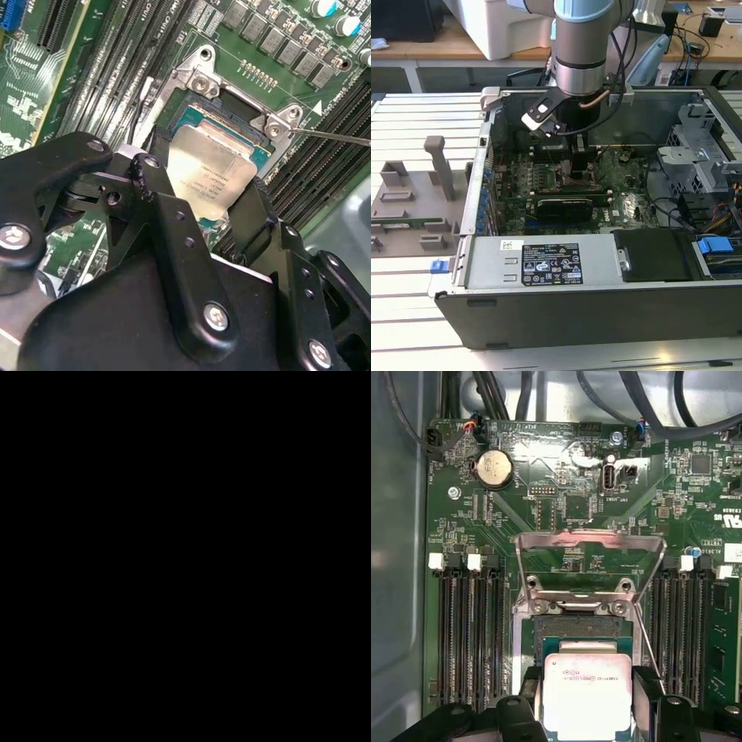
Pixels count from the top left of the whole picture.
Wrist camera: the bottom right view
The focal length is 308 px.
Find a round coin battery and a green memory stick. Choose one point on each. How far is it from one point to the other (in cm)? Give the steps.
Round coin battery: pixel (493, 468), depth ≈ 17.7 cm
Green memory stick: pixel (725, 627), depth ≈ 16.4 cm
Gap in the image plane ≈ 15.6 cm
Depth gap = 17.7 - 16.4 = 1.3 cm
Straight-line distance = √(gap in the image plane² + depth gap²) = √(15.6² + 1.3²) = 15.7 cm
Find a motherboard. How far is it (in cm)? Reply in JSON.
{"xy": [555, 495], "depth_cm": 18.4}
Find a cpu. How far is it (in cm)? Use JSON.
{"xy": [587, 692], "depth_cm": 14.5}
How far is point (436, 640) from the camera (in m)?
0.181
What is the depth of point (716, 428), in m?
0.178
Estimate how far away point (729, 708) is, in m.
0.106
